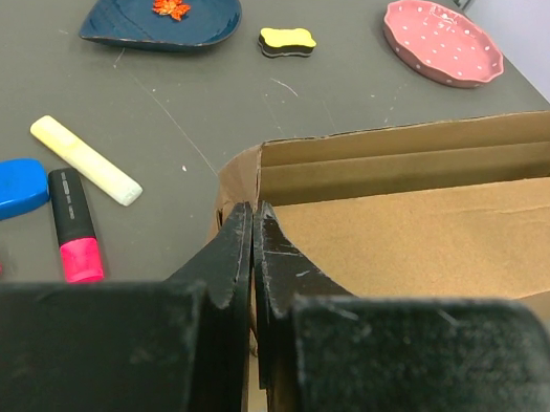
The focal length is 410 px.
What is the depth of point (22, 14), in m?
0.468
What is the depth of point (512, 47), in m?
0.736
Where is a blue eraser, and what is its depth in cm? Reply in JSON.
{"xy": [8, 189], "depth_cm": 31.9}
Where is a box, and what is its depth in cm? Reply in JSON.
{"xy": [462, 208], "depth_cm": 20.2}
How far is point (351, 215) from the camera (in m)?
0.187
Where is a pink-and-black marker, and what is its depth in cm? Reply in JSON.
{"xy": [75, 236], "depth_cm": 31.4}
